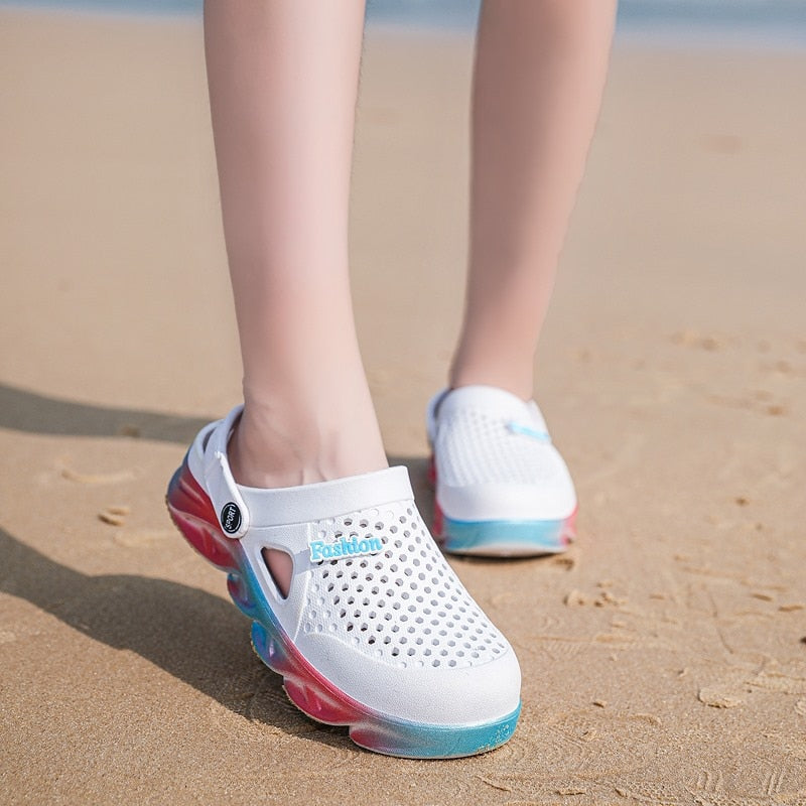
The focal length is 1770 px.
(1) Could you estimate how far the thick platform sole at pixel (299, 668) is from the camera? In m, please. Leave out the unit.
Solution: 0.910
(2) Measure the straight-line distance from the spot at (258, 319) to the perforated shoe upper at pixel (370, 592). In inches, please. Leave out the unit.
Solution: 6.1
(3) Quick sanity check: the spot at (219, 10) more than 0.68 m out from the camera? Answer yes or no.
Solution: Yes.
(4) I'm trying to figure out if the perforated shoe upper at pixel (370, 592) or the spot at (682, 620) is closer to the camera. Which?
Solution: perforated shoe upper at pixel (370, 592)
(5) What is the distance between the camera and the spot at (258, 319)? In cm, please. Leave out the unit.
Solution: 93.4
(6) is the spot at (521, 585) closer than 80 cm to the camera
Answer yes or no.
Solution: No.
